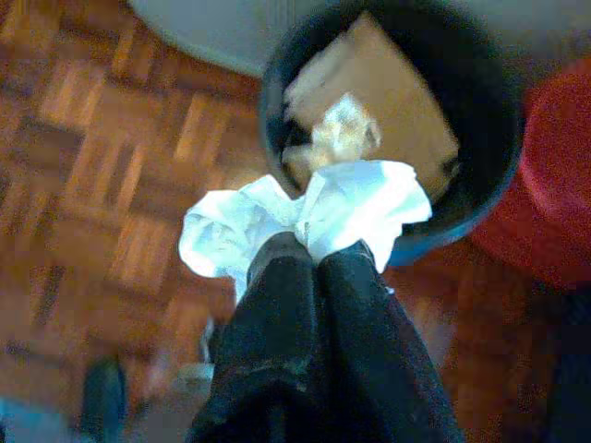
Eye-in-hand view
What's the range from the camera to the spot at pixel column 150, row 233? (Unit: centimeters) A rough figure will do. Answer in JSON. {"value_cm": 70}
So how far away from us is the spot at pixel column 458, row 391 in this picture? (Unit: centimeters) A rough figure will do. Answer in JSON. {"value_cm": 67}
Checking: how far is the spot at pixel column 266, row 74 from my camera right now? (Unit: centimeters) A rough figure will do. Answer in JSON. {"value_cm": 45}
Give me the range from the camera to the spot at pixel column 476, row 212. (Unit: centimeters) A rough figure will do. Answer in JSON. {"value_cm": 41}
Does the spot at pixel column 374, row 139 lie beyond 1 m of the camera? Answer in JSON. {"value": false}
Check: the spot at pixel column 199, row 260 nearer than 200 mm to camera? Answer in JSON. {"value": true}
